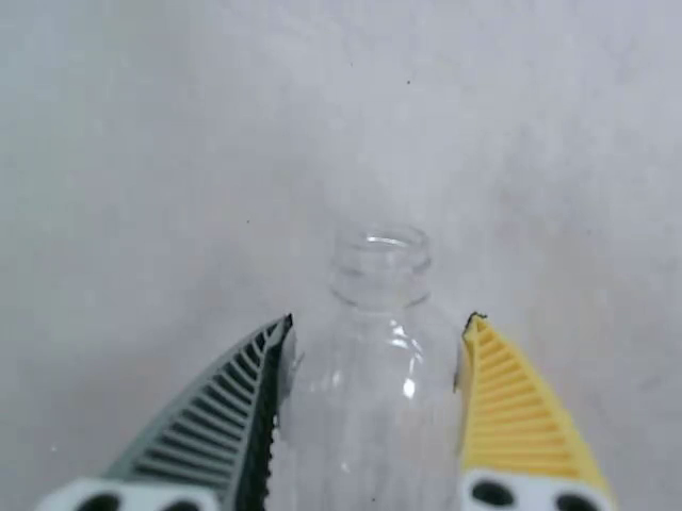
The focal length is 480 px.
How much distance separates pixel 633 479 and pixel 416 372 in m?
0.07

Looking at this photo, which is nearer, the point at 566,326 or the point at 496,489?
the point at 496,489

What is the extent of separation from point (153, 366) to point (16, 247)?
6.8 cm

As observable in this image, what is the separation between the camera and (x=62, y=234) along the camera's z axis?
17.4 cm

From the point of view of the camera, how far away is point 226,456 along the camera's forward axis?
8.5 cm

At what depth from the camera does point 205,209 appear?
16.6 centimetres

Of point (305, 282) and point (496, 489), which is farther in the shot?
point (305, 282)

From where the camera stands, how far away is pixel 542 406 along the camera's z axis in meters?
0.10

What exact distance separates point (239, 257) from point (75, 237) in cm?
6.2

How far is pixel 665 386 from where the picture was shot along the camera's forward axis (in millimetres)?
145

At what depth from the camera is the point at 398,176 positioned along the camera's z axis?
15.8cm

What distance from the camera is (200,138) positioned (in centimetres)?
16.7

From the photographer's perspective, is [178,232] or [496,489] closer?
[496,489]

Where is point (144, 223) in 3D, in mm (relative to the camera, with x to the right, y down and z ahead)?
(-70, -12, 169)

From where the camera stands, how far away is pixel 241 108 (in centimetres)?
16.5

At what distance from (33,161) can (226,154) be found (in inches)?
2.90

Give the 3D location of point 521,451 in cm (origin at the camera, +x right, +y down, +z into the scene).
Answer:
(3.2, 3.5, 8.7)
